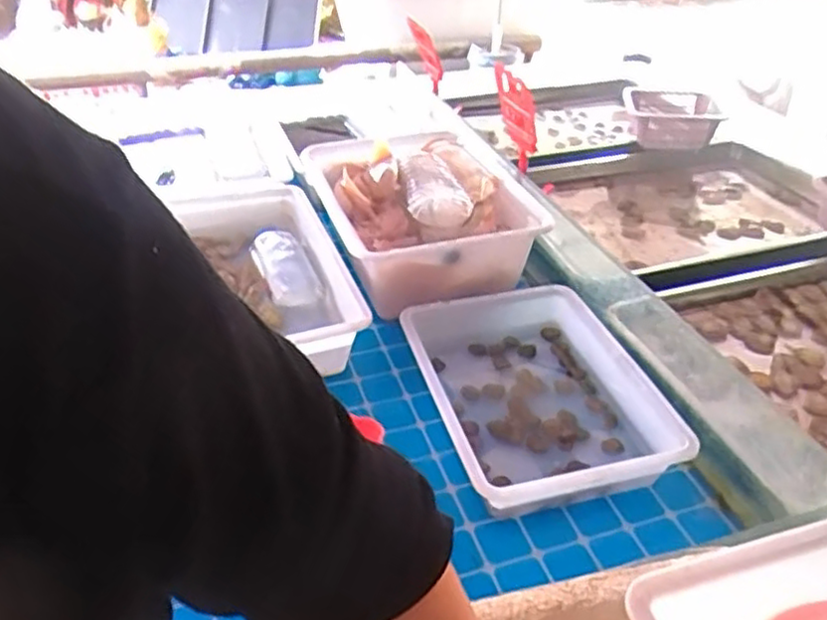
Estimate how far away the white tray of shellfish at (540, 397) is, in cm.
84.9
